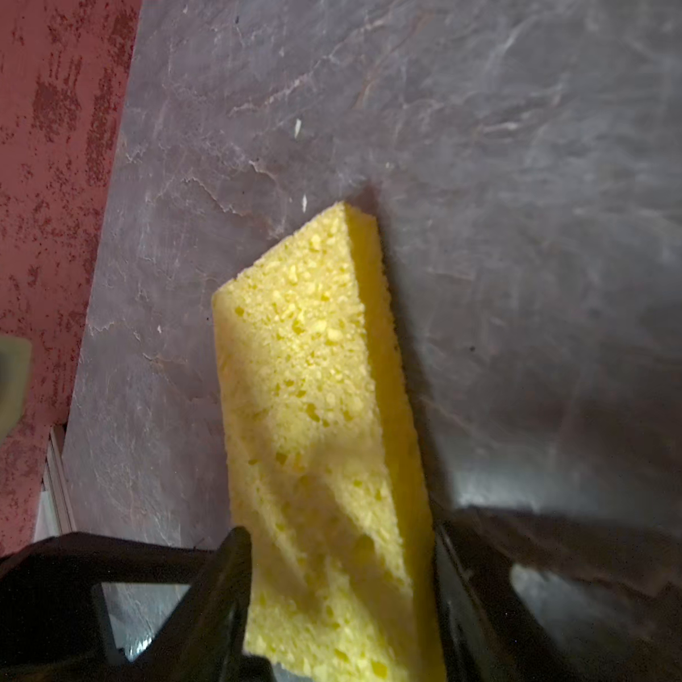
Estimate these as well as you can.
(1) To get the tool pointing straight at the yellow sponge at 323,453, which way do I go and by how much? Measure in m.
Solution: 0.003 to the left / 0.011 up
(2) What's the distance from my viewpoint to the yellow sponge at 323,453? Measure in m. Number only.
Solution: 0.108
